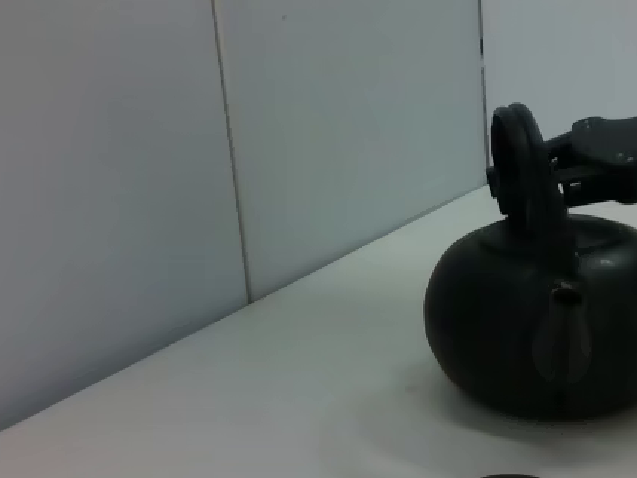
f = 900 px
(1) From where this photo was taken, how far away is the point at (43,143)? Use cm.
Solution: 53.5 centimetres.
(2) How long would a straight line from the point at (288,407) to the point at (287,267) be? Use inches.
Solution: 9.3 inches.
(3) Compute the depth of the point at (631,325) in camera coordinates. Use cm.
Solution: 43.2 centimetres.
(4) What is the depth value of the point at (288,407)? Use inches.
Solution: 20.2 inches.
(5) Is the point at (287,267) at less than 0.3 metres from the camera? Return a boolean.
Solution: False
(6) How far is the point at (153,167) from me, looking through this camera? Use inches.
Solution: 23.9 inches.
